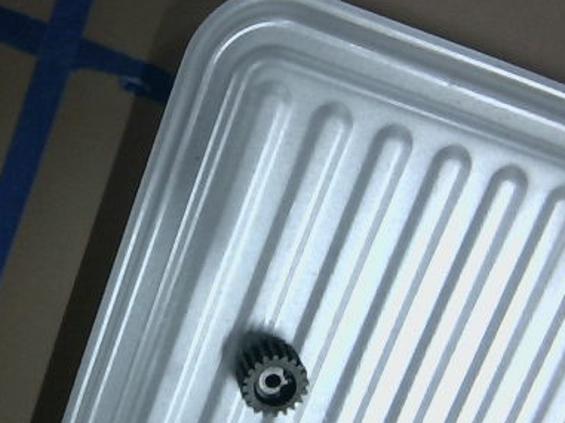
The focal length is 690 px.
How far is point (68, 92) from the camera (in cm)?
19.9
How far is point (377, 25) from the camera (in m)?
0.195
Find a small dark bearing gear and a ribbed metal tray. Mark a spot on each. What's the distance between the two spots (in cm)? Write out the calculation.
Small dark bearing gear: pixel (273, 374), depth ≈ 21.5 cm
Ribbed metal tray: pixel (368, 192), depth ≈ 21.1 cm
Offset across the image ≈ 6.4 cm
Depth offset = 21.5 - 21.1 = 0.4 cm
Total distance = sqrt(offset across the image^2 + depth offset^2) = sqrt(6.4^2 + 0.4^2) = 6.4 cm
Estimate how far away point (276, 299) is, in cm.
21.7
